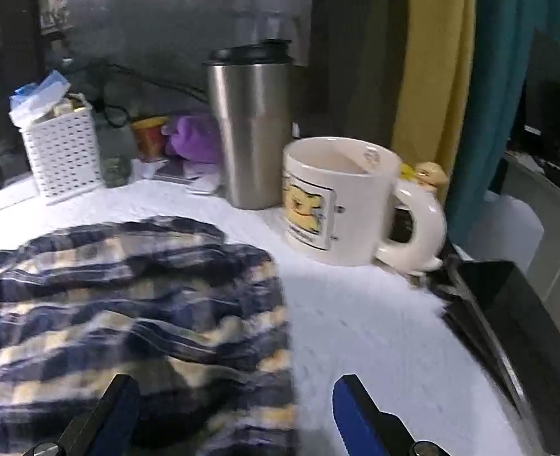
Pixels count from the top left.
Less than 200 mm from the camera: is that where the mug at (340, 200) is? No.
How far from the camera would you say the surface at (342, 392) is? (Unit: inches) Roughly 4.0 in.
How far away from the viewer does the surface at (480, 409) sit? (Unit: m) 0.165 m from the camera.
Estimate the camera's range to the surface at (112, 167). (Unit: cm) Close to 41.9 cm.
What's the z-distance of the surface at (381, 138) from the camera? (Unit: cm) Depth: 63.3 cm.
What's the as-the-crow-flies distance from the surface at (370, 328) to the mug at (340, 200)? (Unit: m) My estimate is 0.094 m.
